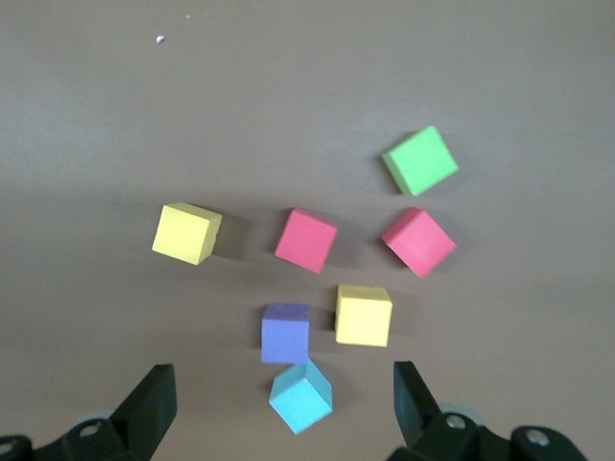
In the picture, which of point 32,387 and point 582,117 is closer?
point 582,117

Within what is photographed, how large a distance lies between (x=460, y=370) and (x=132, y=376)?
0.48 m

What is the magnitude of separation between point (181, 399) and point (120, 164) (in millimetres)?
350

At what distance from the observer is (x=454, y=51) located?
46.8cm

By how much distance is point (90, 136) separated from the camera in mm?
497

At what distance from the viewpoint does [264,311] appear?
528mm

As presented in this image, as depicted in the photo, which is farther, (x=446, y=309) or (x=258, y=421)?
(x=258, y=421)

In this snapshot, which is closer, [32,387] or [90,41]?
[90,41]

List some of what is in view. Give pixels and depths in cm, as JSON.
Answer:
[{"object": "light blue block", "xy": [300, 397], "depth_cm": 48.1}]

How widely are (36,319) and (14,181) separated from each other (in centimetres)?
19.8

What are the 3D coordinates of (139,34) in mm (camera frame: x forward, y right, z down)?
(476, -219, -256)

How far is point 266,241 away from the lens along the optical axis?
513 millimetres

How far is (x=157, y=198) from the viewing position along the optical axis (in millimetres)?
508

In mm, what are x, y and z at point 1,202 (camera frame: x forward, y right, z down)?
(512, -429, -42)

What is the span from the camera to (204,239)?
0.45 metres

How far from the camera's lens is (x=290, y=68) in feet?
1.57

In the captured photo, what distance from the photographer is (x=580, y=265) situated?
1.650 feet

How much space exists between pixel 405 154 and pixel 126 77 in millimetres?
373
